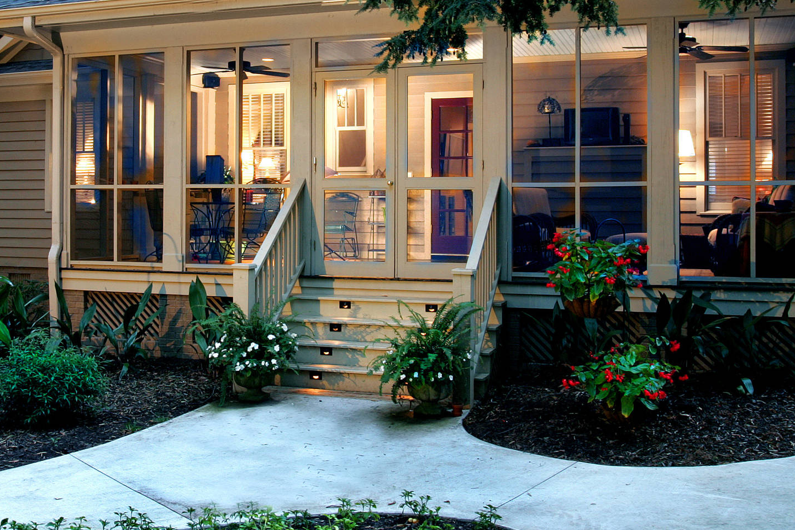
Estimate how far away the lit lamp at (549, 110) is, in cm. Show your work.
Opposite edges: (541, 99), (554, 138)
True size: about 34.4 cm
Size in the image = sqrt((554 - 541)^2 + (138 - 99)^2) = 41 px
Focal length: about 900 px
Depth = focal length * true size / size in the image = 900 * 34.4 / 41 = 755.1 cm
